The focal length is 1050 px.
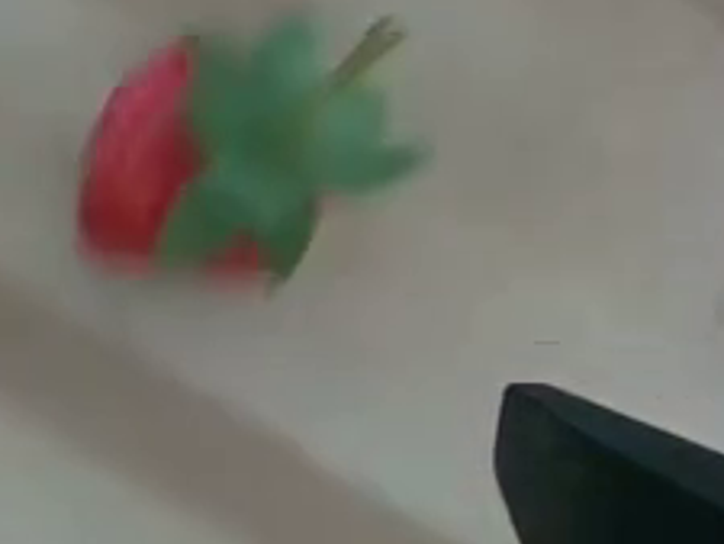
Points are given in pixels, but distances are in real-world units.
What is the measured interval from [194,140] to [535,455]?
0.171 feet

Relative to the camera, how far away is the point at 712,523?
8.6cm

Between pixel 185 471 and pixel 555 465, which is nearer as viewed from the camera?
pixel 555 465

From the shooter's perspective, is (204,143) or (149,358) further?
(149,358)

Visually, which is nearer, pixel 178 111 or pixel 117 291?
pixel 178 111

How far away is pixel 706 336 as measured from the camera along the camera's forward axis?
0.560 feet

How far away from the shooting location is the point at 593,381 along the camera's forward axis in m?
0.170

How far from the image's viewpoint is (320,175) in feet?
0.436

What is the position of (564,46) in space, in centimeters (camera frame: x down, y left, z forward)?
(-3.1, -2.7, 15.6)

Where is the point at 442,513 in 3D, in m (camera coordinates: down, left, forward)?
(0.038, -0.011, 0.173)

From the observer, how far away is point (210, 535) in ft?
0.554

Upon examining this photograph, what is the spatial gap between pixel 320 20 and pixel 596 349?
0.210 feet

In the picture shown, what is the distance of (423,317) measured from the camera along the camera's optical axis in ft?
0.538

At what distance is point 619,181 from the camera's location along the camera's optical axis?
0.163m

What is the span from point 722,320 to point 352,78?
65 millimetres

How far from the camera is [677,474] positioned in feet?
0.301

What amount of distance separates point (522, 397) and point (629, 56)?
0.066 metres

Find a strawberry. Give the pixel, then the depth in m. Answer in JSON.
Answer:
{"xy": [230, 159], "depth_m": 0.127}
